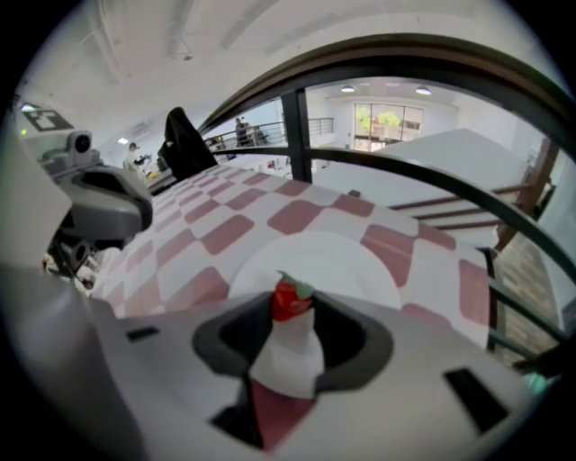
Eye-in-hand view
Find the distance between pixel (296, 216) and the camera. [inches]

8.0

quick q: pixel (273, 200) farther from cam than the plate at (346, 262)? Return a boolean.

True

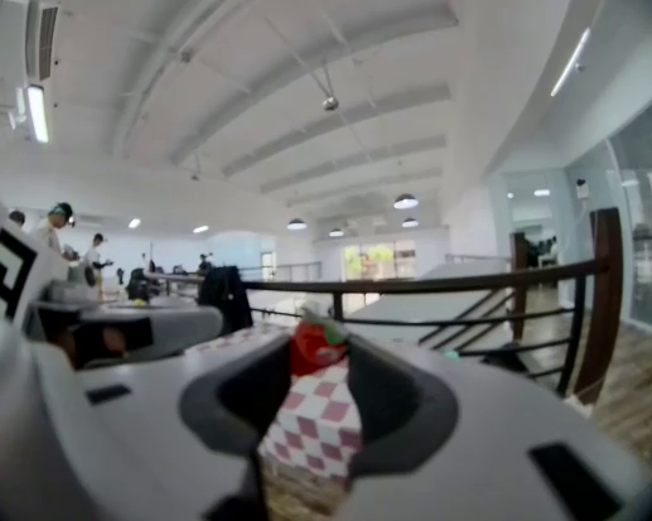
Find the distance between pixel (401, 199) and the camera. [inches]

154.7

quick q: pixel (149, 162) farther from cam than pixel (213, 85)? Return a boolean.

True

